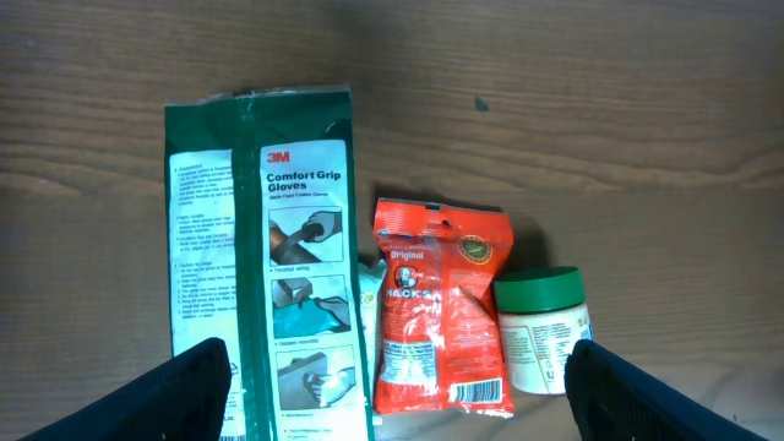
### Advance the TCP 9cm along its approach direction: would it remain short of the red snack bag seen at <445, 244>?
yes

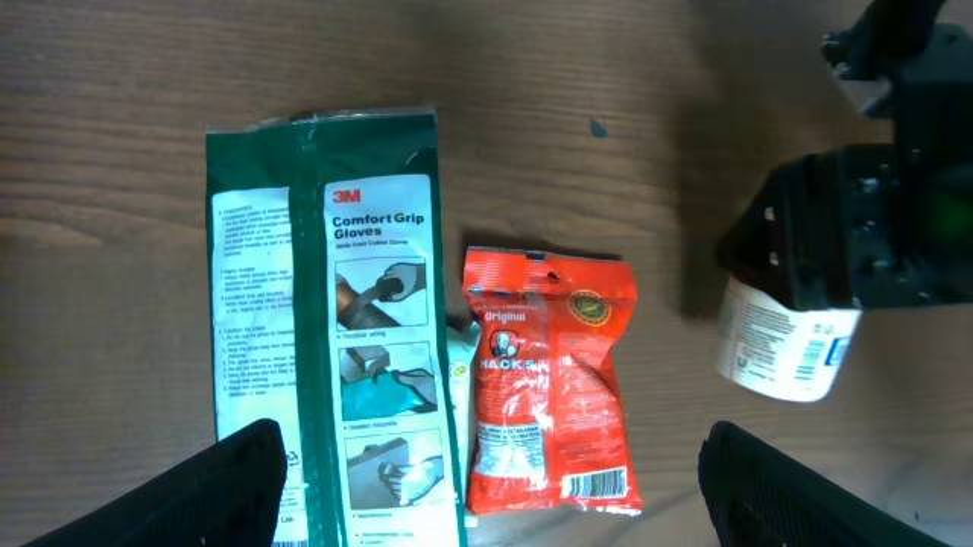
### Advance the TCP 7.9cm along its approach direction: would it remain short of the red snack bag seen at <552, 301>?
yes

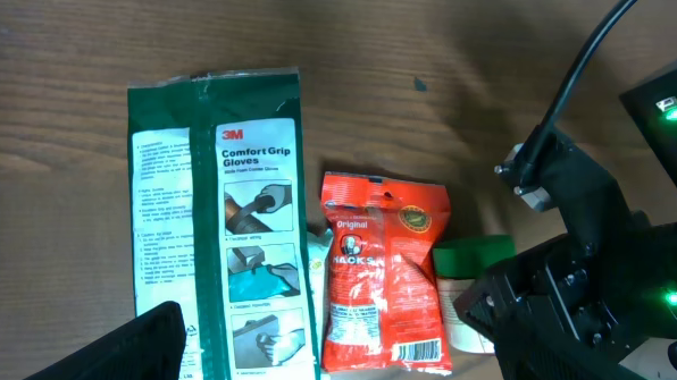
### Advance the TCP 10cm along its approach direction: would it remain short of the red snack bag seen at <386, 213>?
yes

